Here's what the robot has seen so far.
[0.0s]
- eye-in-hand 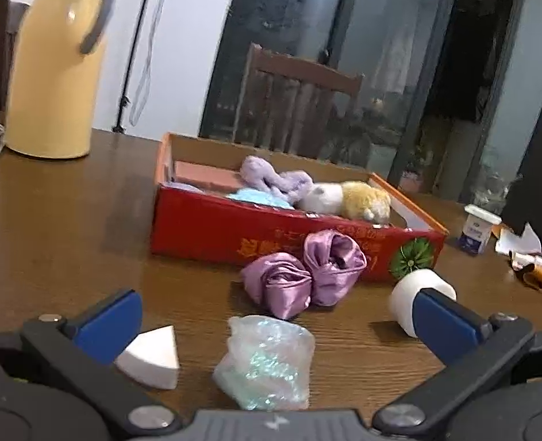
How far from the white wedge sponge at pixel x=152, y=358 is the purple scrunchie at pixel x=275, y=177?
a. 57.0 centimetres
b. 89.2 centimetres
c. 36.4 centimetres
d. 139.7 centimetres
c.
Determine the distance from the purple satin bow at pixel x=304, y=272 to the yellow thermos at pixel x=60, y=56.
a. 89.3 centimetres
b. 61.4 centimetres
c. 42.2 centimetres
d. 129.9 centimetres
c.
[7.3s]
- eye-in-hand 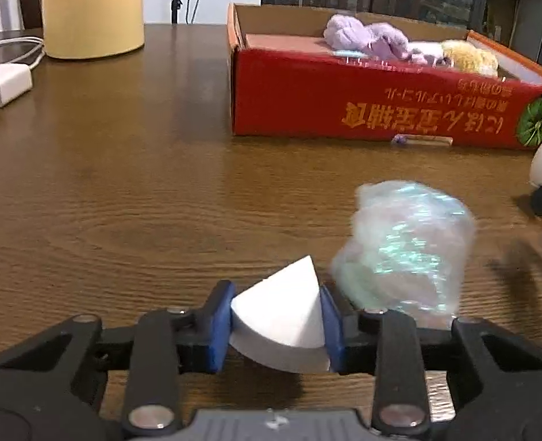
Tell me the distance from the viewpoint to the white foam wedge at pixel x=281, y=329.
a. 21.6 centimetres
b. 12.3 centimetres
b.
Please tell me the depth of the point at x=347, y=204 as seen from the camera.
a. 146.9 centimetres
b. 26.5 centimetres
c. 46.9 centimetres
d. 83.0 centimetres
b.
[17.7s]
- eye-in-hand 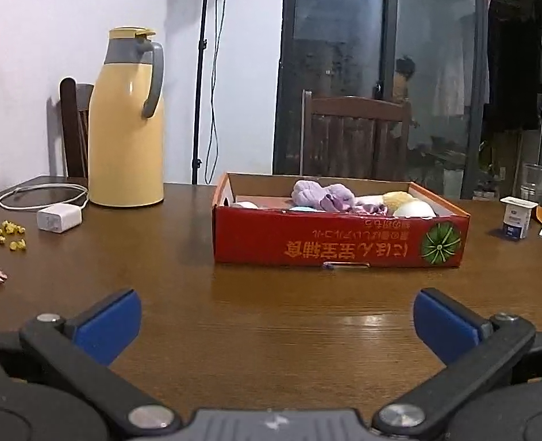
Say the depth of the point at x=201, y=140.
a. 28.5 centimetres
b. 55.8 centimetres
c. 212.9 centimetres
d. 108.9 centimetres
c.
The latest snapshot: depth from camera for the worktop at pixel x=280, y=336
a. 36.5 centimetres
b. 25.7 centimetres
a.
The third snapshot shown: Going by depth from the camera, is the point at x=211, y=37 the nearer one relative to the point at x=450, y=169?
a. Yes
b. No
a.
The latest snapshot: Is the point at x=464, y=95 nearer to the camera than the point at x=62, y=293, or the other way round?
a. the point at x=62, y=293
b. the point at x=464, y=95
a.
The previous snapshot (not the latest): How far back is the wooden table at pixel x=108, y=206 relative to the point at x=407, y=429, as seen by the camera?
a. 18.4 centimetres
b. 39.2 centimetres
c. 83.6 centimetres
a.
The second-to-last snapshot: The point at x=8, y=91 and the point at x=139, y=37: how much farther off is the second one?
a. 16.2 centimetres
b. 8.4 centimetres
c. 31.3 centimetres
a.
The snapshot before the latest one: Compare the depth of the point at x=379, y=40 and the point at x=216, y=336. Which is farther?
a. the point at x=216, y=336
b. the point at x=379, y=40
b.
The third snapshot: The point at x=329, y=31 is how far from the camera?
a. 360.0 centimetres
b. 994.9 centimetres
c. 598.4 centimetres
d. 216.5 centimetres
d.
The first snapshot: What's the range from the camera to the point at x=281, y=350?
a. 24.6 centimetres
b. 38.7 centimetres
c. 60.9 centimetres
a.
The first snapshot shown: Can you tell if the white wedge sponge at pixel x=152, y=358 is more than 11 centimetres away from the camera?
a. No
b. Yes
b.
